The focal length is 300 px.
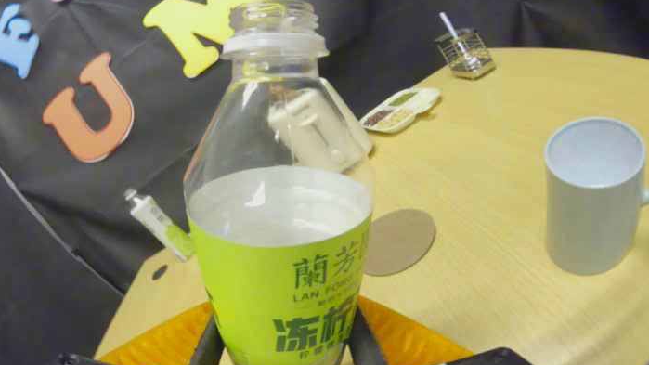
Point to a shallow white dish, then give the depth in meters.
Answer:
(400, 110), 0.596 meters

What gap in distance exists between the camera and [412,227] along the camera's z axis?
306 mm

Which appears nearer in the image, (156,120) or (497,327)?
(497,327)

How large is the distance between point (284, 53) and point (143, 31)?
0.809 meters

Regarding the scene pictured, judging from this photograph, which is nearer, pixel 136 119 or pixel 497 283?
pixel 497 283

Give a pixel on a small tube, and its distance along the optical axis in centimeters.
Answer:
[160,222], 51.5 centimeters

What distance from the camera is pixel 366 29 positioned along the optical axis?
0.673m

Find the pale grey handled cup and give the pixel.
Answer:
(595, 198)

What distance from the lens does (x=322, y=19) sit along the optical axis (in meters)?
0.650

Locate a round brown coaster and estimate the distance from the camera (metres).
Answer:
[399,241], 0.297 metres

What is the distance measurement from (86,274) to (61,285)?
3.98 inches

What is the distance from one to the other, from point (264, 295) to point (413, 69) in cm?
79.4

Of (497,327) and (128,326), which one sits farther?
(128,326)

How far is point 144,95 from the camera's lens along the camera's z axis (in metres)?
0.638

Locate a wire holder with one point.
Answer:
[465, 53]

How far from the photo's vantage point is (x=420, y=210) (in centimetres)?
32.6

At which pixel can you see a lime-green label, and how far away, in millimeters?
(280,255), 75 millimeters

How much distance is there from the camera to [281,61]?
8.1 cm

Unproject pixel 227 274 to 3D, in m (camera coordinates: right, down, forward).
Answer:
(-0.027, 0.031, 0.080)

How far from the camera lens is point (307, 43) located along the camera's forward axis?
80 mm

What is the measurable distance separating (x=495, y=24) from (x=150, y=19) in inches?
40.02

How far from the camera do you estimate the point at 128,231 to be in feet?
2.335

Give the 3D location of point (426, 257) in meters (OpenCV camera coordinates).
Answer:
(0.096, 0.079, 0.257)
